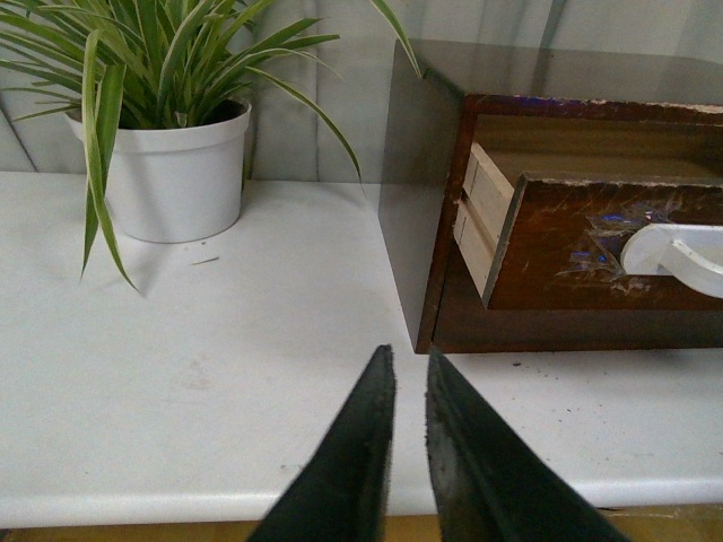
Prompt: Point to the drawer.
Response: (565, 243)

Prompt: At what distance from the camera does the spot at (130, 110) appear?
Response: Somewhere near 43.6cm.

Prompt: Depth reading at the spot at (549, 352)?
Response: It's about 38.9cm away.

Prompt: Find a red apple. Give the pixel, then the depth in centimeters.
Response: There isn't a red apple in this view.

